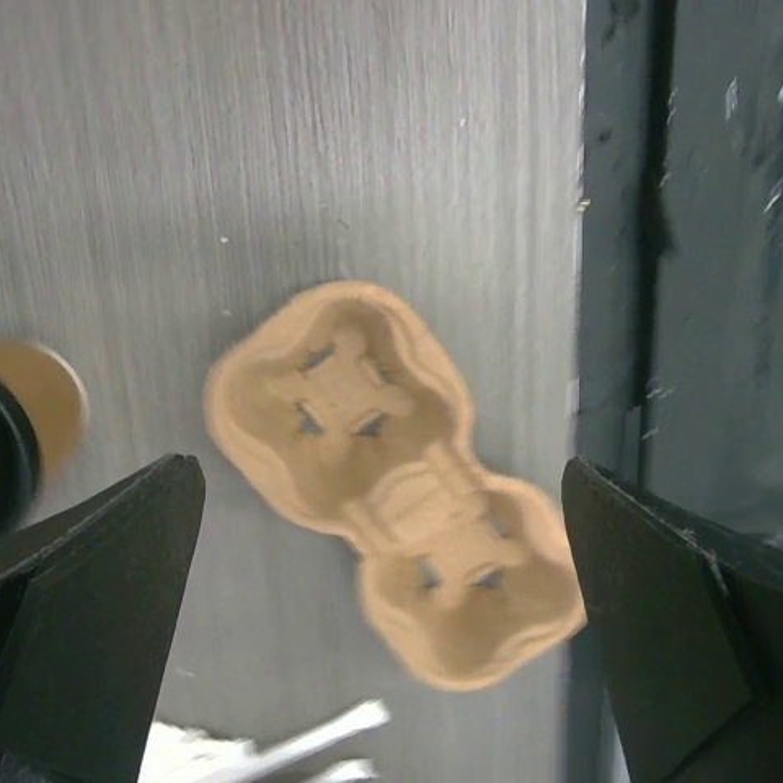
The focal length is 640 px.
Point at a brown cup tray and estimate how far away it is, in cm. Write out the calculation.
Position in the image: (341, 408)
Edges: (269, 318), (538, 655)
Apparent span = √((538 - 269)² + (655 - 318)²) = 431 px
Actual span ≈ 21.0 cm
Depth = focal length × actual span / apparent span = 640 × 21.0 / 431 = 31.2 cm
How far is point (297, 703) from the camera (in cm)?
36.6
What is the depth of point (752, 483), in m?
0.352
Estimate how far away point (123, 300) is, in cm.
30.7
